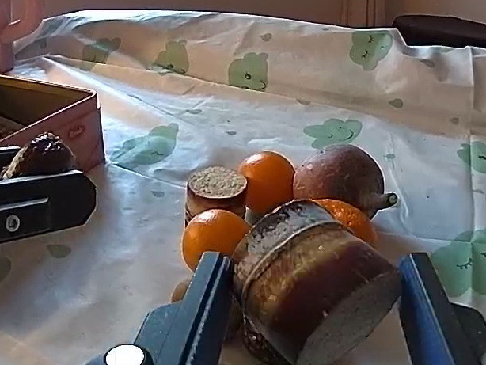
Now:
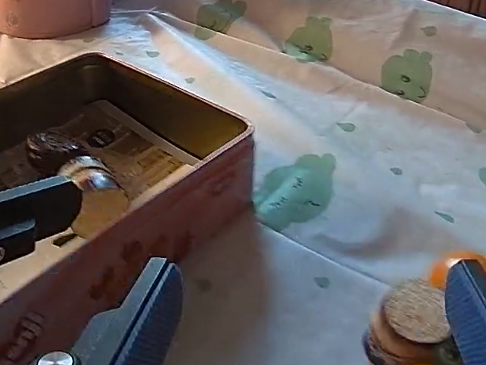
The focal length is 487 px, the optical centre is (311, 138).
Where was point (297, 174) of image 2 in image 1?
[148, 139]
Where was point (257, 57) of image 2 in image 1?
[127, 75]
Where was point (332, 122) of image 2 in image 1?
[182, 110]
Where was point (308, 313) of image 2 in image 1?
[144, 210]
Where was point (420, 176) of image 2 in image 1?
[251, 134]
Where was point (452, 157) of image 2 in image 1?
[281, 122]
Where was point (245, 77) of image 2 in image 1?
[117, 89]
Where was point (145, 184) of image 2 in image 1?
hidden
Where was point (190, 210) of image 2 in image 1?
hidden
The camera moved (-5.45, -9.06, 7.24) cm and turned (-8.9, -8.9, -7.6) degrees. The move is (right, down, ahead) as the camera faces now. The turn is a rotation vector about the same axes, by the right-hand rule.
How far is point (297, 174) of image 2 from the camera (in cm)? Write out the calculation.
Same point in image 1: (148, 139)
Lens distortion: too large to triangulate
Depth ≈ 29.4 cm
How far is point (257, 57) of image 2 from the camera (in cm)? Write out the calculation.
Same point in image 1: (127, 75)
Lens distortion: too large to triangulate
Depth ≈ 41.3 cm
